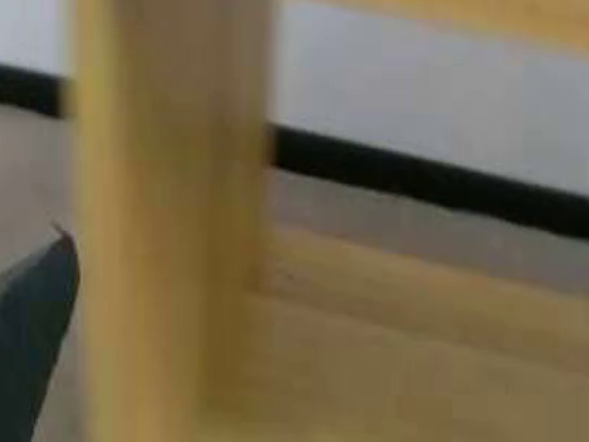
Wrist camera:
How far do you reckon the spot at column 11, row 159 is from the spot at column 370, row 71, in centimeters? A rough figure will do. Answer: About 56 cm.
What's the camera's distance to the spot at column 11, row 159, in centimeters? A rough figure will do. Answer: About 111 cm.
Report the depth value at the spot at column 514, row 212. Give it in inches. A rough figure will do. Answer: About 41 in.
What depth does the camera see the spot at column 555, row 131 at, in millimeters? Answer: About 984 mm.
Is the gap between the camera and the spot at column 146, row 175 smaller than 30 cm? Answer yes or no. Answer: No.
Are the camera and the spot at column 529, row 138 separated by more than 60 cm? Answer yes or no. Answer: Yes.
